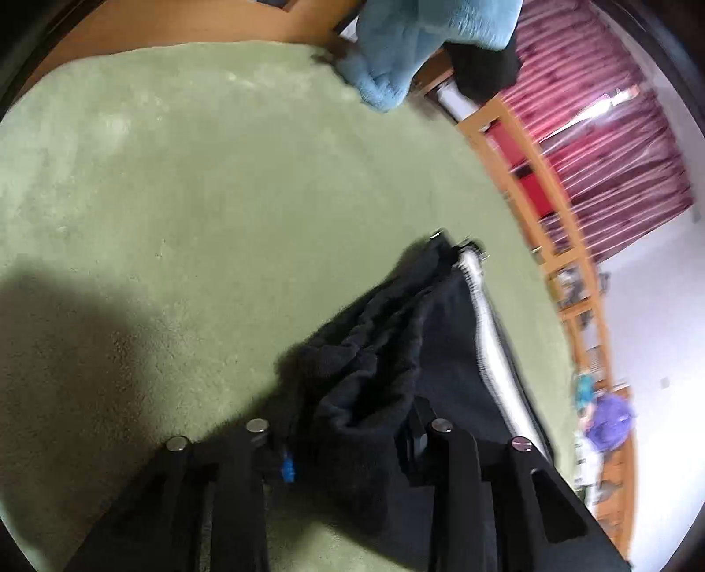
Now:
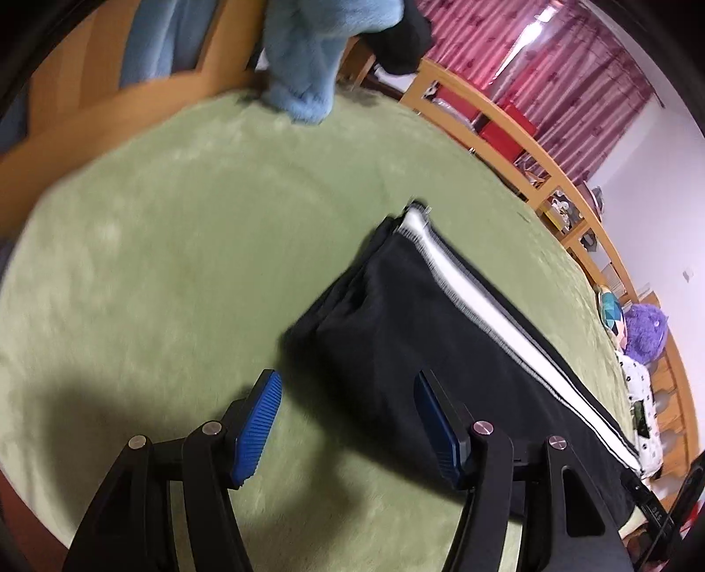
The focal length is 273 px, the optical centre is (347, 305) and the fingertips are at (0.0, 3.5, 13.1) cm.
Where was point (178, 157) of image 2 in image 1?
[232, 79]
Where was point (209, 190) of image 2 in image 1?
[257, 123]
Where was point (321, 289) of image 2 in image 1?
[358, 291]
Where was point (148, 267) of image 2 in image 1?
[148, 183]
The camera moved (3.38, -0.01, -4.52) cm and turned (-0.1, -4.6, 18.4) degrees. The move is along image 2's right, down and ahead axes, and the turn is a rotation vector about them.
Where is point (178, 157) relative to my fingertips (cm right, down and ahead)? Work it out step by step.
Same point in image 1: (232, 79)
Lens distortion: too large to triangulate
Depth by eye ≈ 20.4 cm
Right of the camera ≈ -16.9 cm
Down from the camera ≈ -14.9 cm
Offset = (right, down, depth) - fingertips = (-16.9, -14.9, 20.4) - (0.0, 3.5, 13.1) = (-16.9, -18.4, 7.3) cm
Between the fingers? no
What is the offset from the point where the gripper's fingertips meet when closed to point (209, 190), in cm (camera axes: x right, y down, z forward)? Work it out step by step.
Same point in image 1: (257, 123)
Lens distortion: too large to triangulate
Depth by eye ≈ 19.9 cm
Right of the camera ≈ -11.9 cm
Down from the camera ≈ -9.9 cm
Offset = (right, down, depth) - fingertips = (-11.9, -9.9, 19.9) - (0.0, 3.5, 13.1) = (-11.9, -13.4, 6.8) cm
Between the fingers? no
